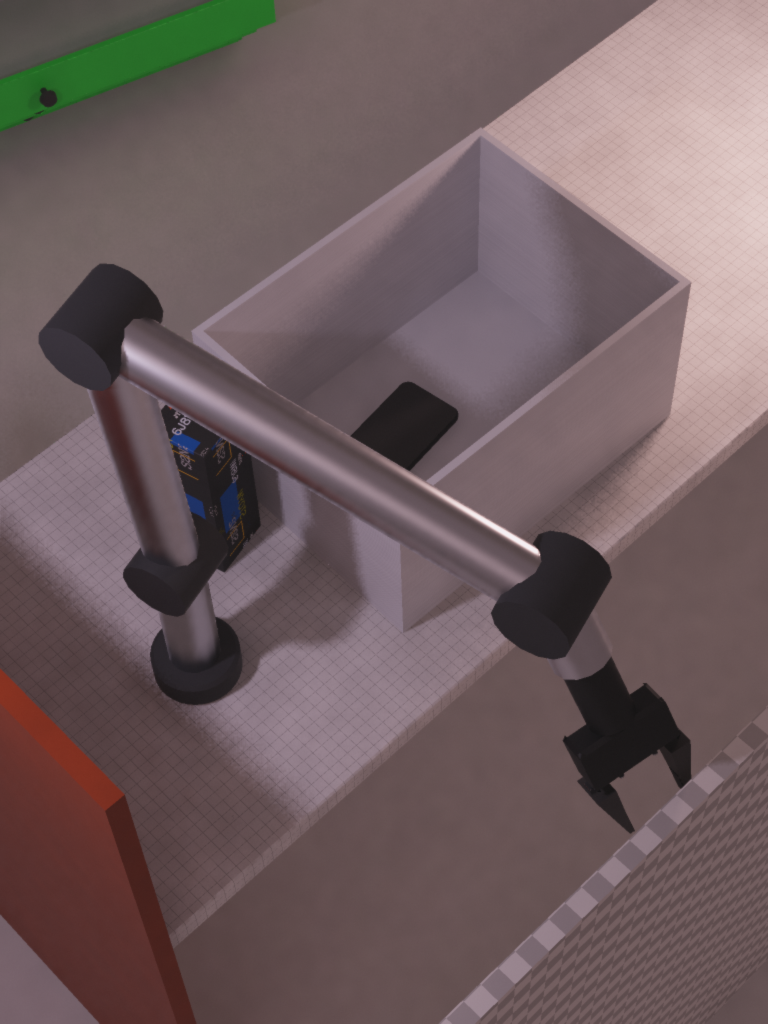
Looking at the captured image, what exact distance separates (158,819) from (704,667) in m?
1.04

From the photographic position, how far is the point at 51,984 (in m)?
2.44

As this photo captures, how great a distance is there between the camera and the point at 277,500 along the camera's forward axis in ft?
6.62

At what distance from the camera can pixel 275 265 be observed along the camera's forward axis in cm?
309.6

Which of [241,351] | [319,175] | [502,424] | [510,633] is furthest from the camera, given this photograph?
[319,175]

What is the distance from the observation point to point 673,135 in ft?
7.71

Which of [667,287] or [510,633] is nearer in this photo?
[510,633]

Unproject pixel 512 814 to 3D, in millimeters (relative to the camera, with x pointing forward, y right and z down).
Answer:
(2552, 169, 399)

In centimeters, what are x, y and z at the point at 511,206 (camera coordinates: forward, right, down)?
(209.2, 13.8, -33.0)

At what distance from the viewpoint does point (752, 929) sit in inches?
86.93

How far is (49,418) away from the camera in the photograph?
293.7 centimetres

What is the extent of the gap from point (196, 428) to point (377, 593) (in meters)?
0.26

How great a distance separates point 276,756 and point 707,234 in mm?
826

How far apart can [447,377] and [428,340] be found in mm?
57

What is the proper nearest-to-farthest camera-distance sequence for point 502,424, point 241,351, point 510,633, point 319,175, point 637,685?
point 510,633 → point 502,424 → point 241,351 → point 637,685 → point 319,175

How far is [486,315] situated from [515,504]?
1.030ft

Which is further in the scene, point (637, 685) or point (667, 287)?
point (637, 685)

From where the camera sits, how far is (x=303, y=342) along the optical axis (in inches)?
81.13

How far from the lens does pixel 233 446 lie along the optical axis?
1.89 meters

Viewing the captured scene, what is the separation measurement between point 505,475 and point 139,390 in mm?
470

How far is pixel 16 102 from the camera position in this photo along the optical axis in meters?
3.00

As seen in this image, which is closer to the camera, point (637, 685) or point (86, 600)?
point (86, 600)

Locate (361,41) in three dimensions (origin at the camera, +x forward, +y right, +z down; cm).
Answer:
(337.9, -3.9, -82.1)
